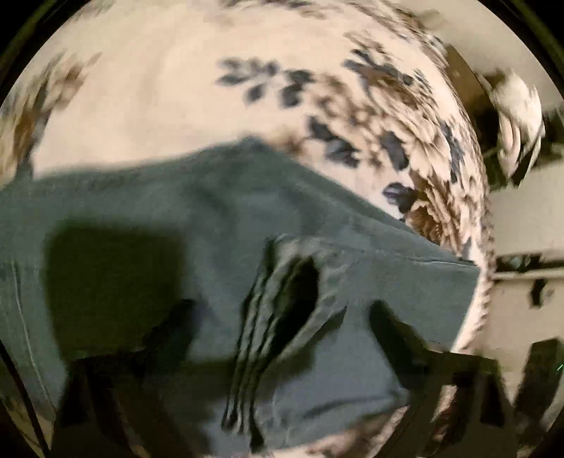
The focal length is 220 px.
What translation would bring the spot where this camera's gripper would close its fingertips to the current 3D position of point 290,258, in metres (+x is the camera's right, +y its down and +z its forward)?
(0.004, -0.024, -0.009)

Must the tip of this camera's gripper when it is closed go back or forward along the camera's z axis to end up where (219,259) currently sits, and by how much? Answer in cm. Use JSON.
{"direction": "back", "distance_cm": 2.3}

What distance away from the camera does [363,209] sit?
149 mm

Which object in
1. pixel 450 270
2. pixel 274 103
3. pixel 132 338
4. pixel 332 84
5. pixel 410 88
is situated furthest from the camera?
pixel 410 88

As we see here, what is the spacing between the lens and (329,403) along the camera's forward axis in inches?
5.15

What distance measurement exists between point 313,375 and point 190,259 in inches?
4.32

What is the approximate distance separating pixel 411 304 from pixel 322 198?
0.438 ft

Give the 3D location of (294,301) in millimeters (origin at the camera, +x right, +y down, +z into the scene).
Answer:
(7, 36, 122)

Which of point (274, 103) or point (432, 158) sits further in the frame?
point (432, 158)

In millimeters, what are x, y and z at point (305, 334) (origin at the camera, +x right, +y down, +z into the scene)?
(14, 59, 123)

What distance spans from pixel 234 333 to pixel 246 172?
0.293ft

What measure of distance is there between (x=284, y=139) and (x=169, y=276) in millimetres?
110

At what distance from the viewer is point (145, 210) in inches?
3.72

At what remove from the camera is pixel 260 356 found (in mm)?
111

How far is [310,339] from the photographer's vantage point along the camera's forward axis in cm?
12.5

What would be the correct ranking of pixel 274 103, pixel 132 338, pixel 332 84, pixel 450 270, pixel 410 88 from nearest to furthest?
pixel 132 338
pixel 274 103
pixel 332 84
pixel 450 270
pixel 410 88

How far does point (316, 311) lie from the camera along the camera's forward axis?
0.127 metres

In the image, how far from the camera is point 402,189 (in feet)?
0.580

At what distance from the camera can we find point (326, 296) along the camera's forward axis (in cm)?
13.1

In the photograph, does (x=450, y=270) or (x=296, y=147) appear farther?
(x=450, y=270)

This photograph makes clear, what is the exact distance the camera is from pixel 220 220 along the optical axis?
0.109 meters

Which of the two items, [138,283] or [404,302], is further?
[404,302]

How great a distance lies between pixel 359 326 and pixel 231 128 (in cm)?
16.1

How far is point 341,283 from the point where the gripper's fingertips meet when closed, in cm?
3.9

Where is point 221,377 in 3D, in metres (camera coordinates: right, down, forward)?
(-0.036, 0.080, 0.102)

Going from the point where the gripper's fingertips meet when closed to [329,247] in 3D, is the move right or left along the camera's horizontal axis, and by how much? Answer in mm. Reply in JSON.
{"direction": "right", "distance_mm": 29}

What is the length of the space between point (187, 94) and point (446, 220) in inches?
11.47
